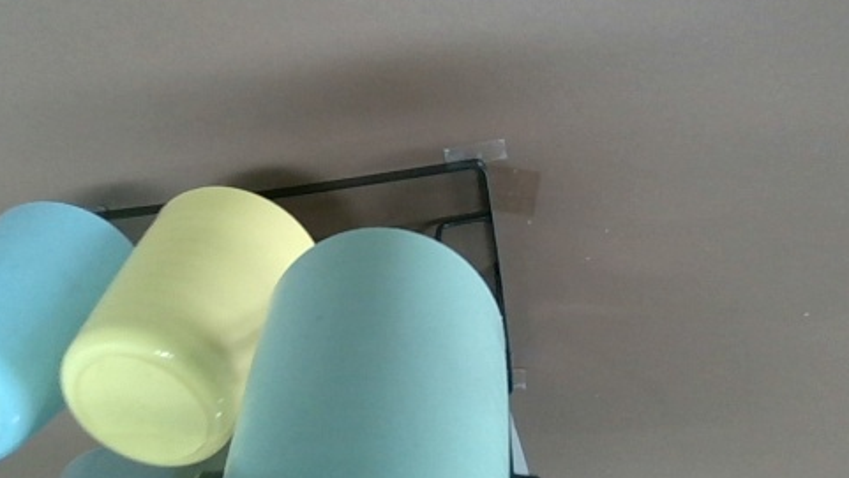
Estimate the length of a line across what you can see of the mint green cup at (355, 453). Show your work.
True size ≈ 5.7 cm
Opposite edges: (228, 453), (509, 453)
Apparent size = 509 - 228 = 281 px
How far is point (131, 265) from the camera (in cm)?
23.3
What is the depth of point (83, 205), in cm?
36.2
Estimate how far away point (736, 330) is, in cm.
36.8
